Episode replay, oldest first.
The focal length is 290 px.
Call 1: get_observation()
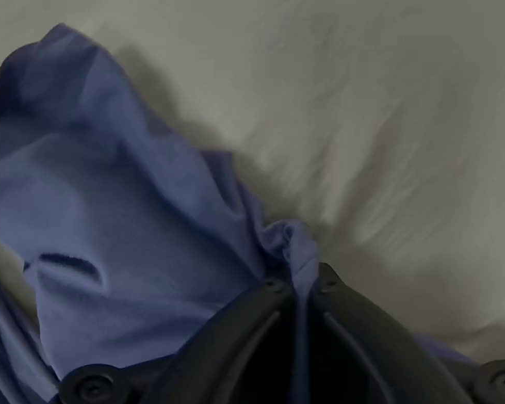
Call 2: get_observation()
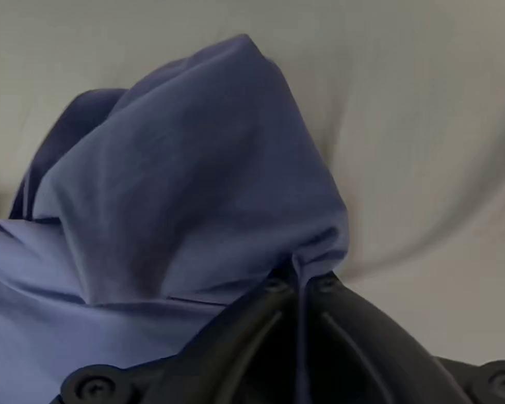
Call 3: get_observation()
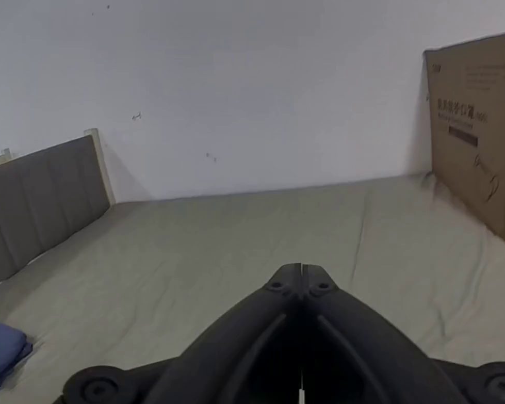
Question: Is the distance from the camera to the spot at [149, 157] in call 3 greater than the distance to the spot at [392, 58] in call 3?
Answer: yes

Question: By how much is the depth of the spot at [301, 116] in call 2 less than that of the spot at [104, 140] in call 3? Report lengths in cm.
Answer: 120.3

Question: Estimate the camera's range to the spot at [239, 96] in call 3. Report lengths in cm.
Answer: 110.8

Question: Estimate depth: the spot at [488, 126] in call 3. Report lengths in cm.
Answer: 55.4

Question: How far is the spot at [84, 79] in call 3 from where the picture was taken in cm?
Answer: 122.9

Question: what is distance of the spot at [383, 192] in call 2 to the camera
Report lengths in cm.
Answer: 11.4

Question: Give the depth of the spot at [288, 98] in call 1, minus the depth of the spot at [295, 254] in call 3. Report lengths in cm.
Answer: -63.0

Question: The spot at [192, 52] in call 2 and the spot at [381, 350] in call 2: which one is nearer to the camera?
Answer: spot at [381, 350] in call 2

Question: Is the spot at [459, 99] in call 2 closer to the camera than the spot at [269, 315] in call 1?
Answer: no

